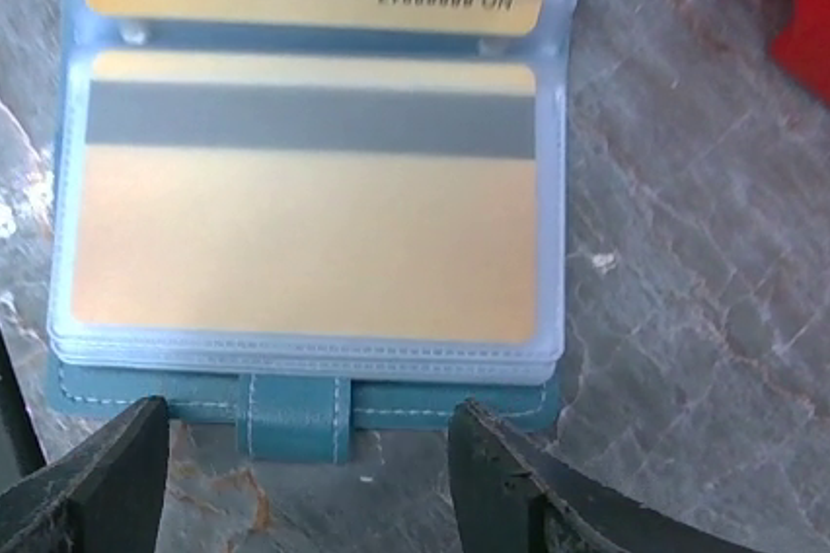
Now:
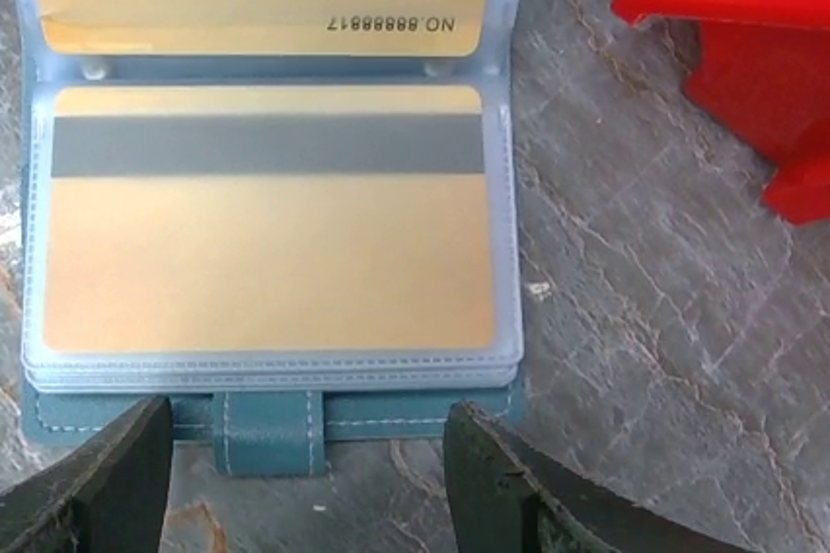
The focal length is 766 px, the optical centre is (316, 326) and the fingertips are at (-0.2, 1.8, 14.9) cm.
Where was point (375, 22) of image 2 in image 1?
out of view
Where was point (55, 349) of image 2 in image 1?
[82, 321]
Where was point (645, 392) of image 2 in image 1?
[710, 372]
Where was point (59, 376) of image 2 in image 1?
[84, 348]
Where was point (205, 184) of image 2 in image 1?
[241, 158]
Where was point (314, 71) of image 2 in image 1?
[362, 44]
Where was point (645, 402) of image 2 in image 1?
[710, 382]
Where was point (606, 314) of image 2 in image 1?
[673, 289]
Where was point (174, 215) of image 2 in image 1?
[207, 189]
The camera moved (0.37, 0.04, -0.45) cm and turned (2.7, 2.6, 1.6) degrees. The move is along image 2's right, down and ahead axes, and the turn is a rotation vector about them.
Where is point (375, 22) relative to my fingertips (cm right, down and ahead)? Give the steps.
Match in image 1: out of view, so can't triangulate
Depth ≈ 14.7 cm
Right of the camera = (x - centre x) * depth / focal length = (375 - 316) * 14.7 / 766 = 1.1 cm
Down from the camera = (y - centre y) * depth / focal length = (22 - 326) * 14.7 / 766 = -5.8 cm
From the fingertips = (right, down, depth) - fingertips = (1.1, -5.8, 14.7) - (-0.2, 1.8, 14.9) = (1.3, -7.6, -0.2) cm
If I closed now, would that point be between the fingertips? no
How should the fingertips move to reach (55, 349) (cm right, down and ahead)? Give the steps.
Match in image 1: (82, 321)
Lens distortion: too large to triangulate
Depth ≈ 14.5 cm
Right of the camera = (x - centre x) * depth / focal length = (55 - 316) * 14.5 / 766 = -4.9 cm
Down from the camera = (y - centre y) * depth / focal length = (349 - 326) * 14.5 / 766 = 0.4 cm
From the fingertips = (right, down, depth) - fingertips = (-4.9, 0.4, 14.5) - (-0.2, 1.8, 14.9) = (-4.7, -1.4, -0.4) cm
If I closed now, would that point be between the fingertips? maybe
